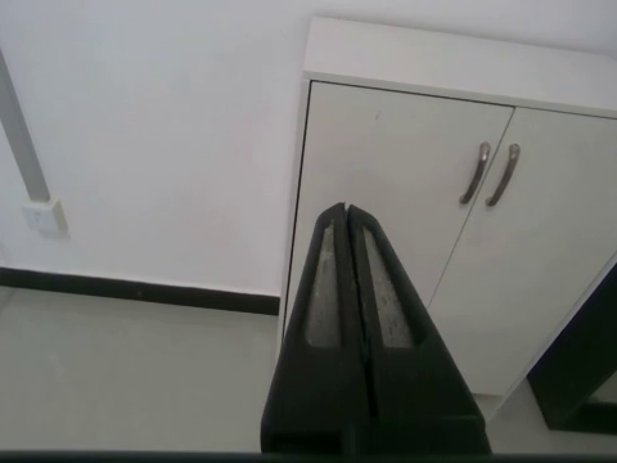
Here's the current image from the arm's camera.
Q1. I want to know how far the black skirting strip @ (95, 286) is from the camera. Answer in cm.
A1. 100.6 cm

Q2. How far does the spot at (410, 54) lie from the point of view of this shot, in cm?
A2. 51.8 cm

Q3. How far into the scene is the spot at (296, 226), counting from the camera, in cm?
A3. 54.1 cm

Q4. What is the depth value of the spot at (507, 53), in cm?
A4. 58.1 cm

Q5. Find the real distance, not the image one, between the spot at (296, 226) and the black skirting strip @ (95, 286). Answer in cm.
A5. 69.1 cm

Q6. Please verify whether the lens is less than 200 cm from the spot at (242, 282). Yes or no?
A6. yes

